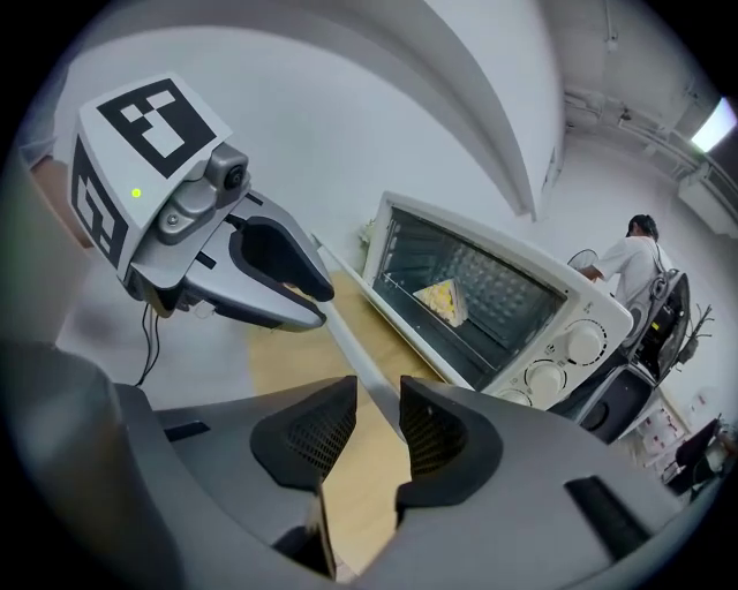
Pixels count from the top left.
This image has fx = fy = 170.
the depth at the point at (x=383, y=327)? 40 cm
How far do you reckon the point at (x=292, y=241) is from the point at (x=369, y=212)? 45 cm
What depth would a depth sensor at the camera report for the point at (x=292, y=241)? 13 cm
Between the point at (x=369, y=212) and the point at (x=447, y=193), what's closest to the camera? the point at (x=369, y=212)
